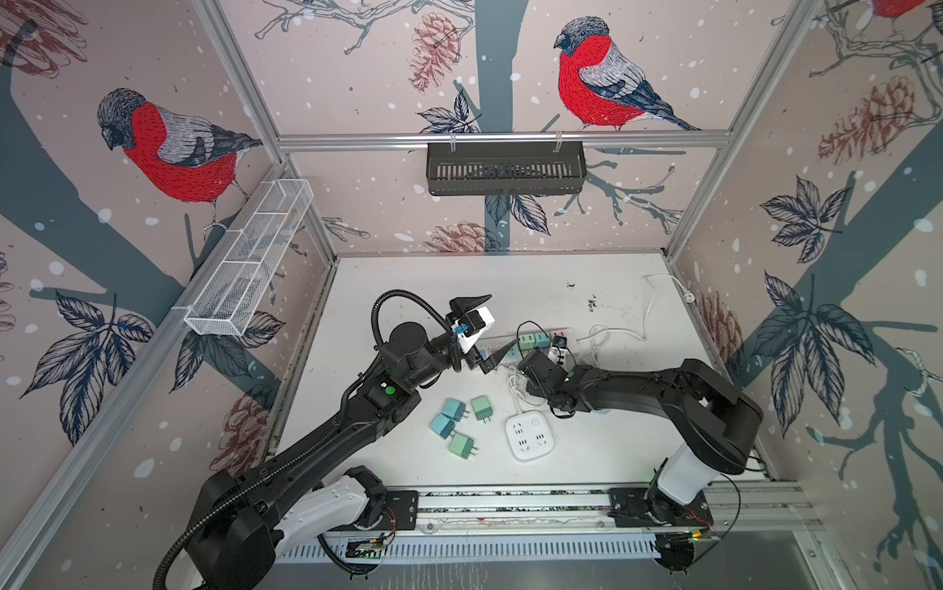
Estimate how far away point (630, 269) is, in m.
1.20
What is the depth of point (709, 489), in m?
0.78
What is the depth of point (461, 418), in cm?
87.3
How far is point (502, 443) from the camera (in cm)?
83.6
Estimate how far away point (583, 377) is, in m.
0.65
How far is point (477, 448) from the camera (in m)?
0.82
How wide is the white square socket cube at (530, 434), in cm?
10.7
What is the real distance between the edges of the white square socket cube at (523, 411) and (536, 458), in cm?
10.3
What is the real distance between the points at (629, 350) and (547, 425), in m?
0.34
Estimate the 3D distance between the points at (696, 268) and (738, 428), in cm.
77.3
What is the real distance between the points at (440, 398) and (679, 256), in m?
0.94
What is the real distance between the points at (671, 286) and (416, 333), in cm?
93.0
